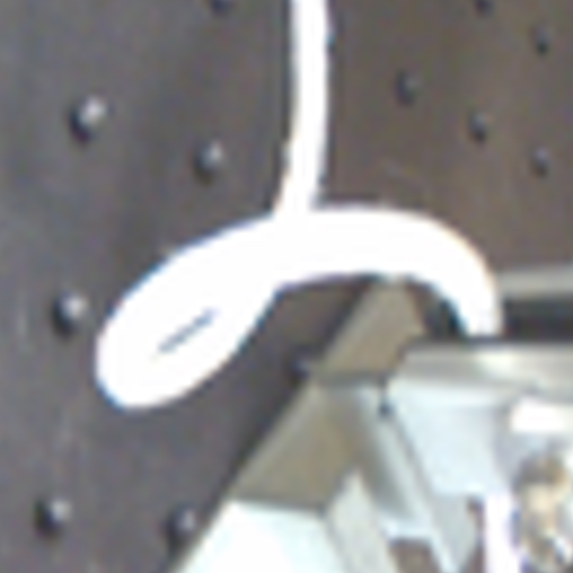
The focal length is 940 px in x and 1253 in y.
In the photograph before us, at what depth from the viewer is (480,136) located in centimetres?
22.8

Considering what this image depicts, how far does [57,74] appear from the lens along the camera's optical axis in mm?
154

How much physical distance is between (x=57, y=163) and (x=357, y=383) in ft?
0.204

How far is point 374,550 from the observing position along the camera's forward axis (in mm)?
155

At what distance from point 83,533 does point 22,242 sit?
3.8 centimetres

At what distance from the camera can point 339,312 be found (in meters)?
0.192

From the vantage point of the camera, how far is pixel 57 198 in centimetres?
15.3

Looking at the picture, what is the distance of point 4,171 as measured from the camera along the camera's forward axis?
0.483 feet

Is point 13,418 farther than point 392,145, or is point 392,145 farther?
point 392,145

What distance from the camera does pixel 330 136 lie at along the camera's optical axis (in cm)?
19.3

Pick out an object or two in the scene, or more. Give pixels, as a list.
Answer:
- cable [251, 286]

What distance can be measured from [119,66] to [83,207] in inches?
0.81

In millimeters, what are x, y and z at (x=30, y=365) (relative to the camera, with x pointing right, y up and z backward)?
(-42, -9, -148)

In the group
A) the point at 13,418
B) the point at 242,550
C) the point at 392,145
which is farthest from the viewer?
the point at 392,145

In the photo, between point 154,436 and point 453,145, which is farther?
point 453,145

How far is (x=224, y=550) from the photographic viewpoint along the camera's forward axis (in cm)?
16.8

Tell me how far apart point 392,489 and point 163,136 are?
66mm

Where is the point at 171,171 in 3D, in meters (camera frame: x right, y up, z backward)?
(-0.021, 0.016, -0.168)
